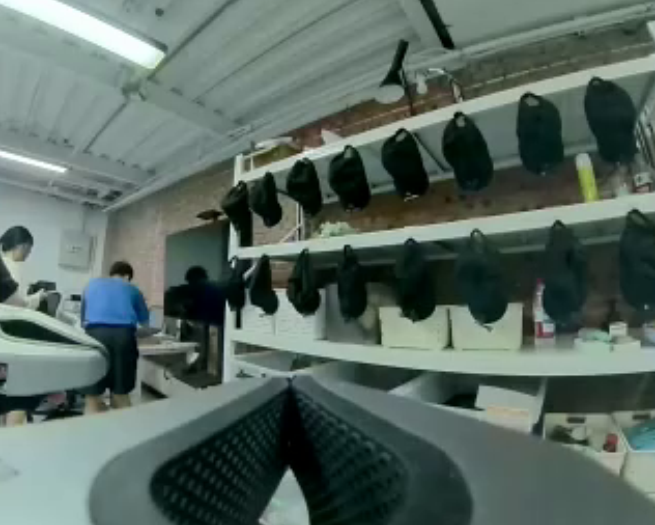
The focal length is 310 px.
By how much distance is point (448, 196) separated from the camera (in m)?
1.62

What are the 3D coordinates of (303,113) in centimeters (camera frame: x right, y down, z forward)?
(-16.4, -111.0, 215.8)

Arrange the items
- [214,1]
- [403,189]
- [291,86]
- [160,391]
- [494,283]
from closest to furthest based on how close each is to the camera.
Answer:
[494,283]
[403,189]
[214,1]
[291,86]
[160,391]

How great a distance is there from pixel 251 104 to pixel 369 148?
187.9cm

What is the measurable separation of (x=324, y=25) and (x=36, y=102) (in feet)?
9.82

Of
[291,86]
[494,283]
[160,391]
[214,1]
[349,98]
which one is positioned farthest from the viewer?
[160,391]

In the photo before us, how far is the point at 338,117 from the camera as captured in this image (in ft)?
6.99

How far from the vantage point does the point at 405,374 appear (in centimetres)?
154.4

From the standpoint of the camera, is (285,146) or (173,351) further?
(173,351)

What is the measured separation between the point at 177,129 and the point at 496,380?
11.400 ft

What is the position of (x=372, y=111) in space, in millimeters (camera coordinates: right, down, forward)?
(318, -1012, 1960)

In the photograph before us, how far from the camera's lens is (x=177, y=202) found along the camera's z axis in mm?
3554

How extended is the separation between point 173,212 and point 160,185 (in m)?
0.44

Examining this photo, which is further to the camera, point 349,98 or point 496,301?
point 349,98

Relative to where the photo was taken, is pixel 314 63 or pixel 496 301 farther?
pixel 314 63

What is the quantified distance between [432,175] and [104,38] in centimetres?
196.1

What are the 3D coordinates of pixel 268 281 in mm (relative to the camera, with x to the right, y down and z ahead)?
(-269, 88, 1417)

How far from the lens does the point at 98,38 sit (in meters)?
1.16

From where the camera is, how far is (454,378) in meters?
1.35

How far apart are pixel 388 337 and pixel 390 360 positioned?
0.10m

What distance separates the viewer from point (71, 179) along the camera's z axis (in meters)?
3.86

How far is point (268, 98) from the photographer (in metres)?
2.52

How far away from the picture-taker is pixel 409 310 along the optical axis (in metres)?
1.02
